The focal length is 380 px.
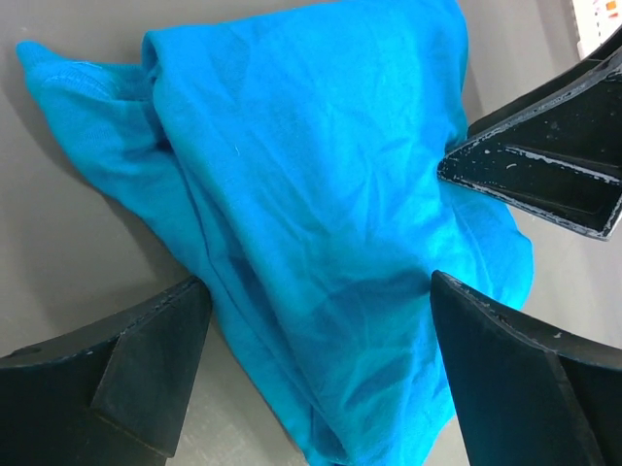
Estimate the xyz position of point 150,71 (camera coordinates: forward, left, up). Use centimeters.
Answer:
(12.6, 5.6, 5.5)

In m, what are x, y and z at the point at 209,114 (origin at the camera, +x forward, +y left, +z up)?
(0.121, 0.034, 0.038)

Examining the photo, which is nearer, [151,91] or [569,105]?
[151,91]

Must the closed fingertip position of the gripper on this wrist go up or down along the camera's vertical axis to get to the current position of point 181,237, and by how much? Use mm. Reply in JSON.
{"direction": "up", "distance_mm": 18}

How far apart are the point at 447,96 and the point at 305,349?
0.14 metres

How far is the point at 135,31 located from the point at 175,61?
3.4 centimetres

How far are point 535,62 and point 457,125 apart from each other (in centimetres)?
19.5

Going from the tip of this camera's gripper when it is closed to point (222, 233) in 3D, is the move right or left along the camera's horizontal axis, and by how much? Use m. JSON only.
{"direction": "left", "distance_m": 0.033}

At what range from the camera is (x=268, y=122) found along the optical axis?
0.13 m

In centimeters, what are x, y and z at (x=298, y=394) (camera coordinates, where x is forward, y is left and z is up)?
(14.9, 0.7, -6.3)

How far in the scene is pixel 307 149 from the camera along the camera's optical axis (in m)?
0.14

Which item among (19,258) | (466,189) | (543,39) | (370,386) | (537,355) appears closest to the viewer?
(537,355)

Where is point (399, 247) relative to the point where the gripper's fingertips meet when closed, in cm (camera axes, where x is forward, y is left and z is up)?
(0.4, -3.3, 1.4)

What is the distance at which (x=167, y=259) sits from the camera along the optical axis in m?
0.14

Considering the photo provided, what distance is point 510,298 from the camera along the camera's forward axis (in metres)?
0.18

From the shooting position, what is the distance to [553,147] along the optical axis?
0.16 meters

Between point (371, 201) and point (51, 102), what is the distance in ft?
0.36

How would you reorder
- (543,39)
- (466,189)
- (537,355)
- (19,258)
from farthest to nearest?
(543,39)
(466,189)
(19,258)
(537,355)

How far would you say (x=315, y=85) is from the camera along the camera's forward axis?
140 millimetres

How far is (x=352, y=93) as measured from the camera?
0.15m

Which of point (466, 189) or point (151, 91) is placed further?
point (466, 189)

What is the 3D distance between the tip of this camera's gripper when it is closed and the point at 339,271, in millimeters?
14

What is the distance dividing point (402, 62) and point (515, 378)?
0.440 feet

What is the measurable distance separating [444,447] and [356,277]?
16.9 cm

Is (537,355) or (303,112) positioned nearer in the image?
(537,355)

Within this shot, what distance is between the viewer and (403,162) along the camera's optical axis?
6.47 inches

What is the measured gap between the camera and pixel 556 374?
68 mm
